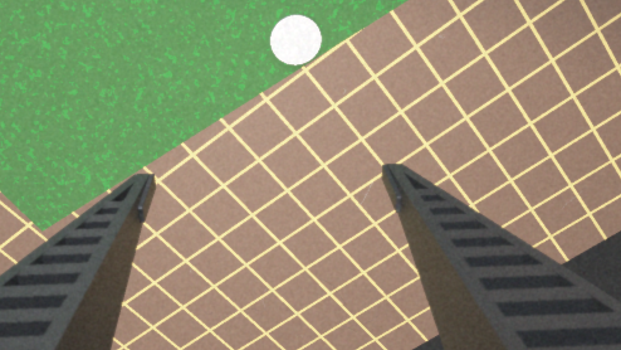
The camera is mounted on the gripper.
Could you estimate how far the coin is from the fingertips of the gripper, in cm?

14.1 cm.

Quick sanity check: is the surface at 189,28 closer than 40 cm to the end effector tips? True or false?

True.

